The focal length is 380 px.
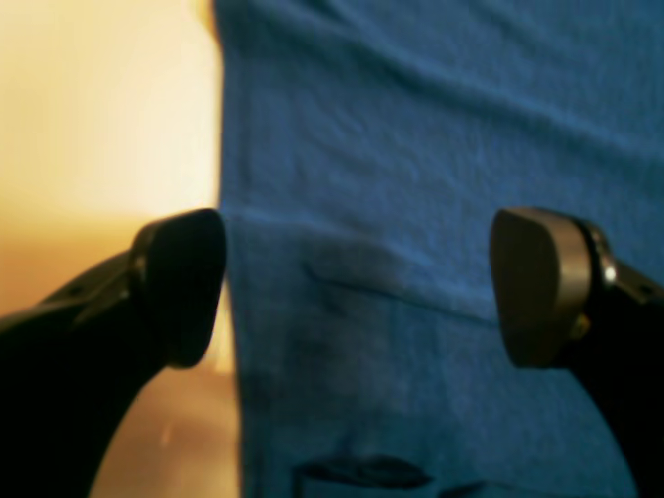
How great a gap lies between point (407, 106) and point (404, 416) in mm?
148

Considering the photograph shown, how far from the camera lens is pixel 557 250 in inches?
2.57

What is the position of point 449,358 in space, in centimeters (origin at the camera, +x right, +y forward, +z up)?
(5.6, 17.3, -5.2)

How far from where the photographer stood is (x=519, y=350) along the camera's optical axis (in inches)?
3.08

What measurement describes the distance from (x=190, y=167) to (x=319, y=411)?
0.13 meters

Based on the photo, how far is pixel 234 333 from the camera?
0.588ft

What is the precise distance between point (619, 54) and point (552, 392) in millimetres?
172

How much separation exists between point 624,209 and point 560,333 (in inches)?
5.87

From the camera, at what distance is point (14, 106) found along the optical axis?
0.601 ft

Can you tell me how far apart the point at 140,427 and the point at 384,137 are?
0.18 metres

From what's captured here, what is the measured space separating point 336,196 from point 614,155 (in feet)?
0.46

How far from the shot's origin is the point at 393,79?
0.18 meters

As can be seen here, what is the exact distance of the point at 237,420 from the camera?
177mm

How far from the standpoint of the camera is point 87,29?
0.608 feet

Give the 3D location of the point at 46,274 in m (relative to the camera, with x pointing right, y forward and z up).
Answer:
(-0.129, 0.182, -0.012)

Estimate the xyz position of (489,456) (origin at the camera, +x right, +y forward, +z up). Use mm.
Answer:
(74, 168, -97)

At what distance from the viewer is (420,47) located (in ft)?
0.59

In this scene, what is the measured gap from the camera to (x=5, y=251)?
7.13 inches
